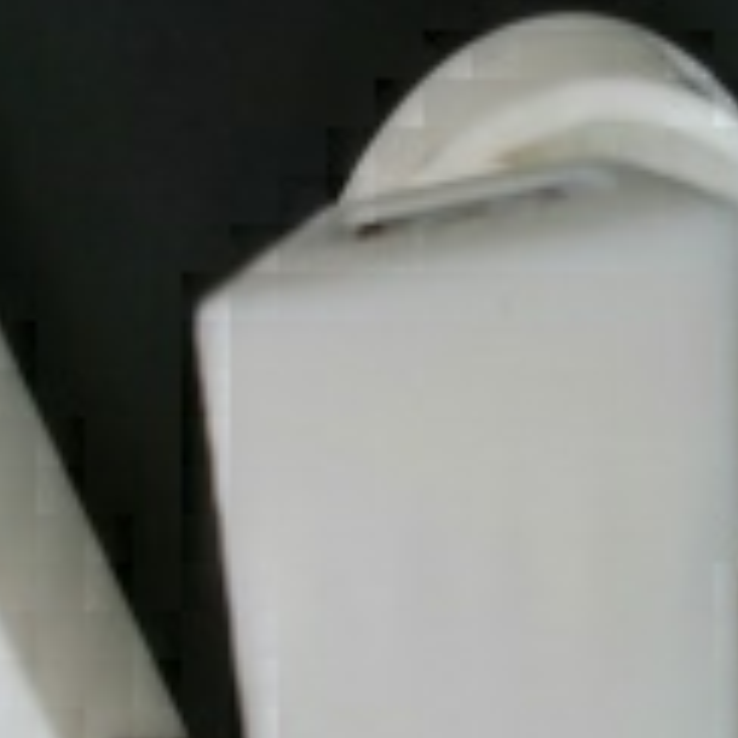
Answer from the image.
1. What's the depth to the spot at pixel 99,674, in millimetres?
160mm
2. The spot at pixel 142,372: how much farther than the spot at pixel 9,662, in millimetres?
23mm
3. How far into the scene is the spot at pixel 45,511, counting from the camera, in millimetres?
161mm
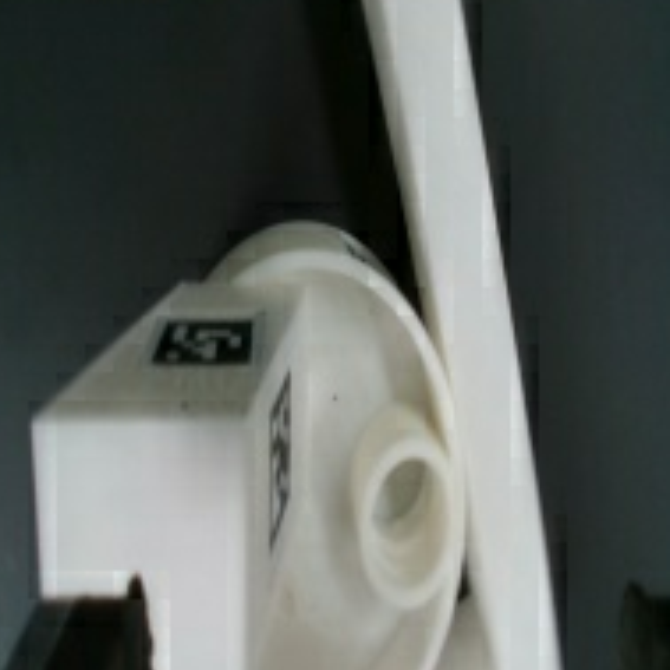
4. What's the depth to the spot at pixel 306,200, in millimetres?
185mm
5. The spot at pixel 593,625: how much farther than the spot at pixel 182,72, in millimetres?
47mm
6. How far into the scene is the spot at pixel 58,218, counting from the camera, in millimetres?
177mm
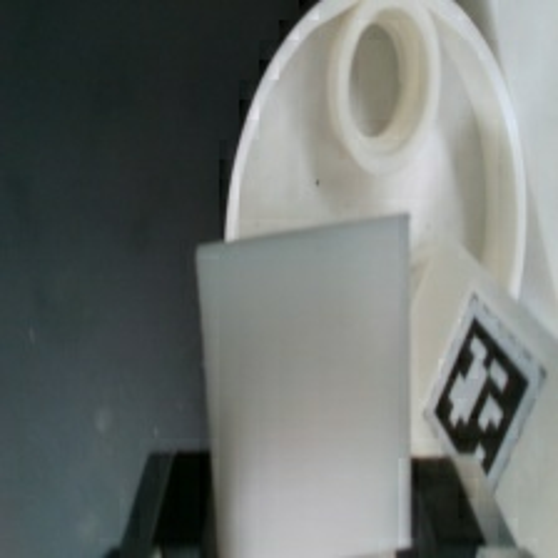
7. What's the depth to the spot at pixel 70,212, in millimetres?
153mm
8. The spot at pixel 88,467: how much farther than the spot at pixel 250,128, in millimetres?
51mm
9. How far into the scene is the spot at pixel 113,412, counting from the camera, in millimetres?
168mm
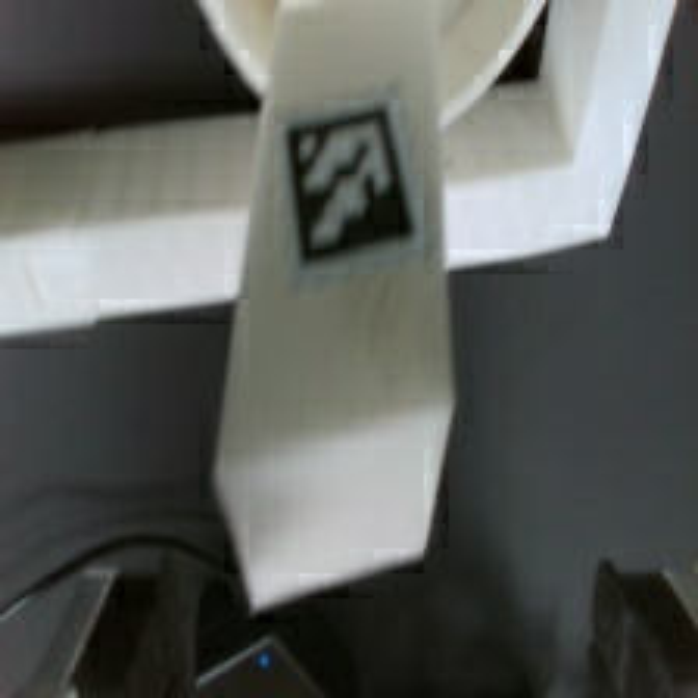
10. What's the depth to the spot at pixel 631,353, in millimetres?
249mm
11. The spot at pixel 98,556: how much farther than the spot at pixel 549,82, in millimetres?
90mm
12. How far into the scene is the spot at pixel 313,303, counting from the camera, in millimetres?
80mm
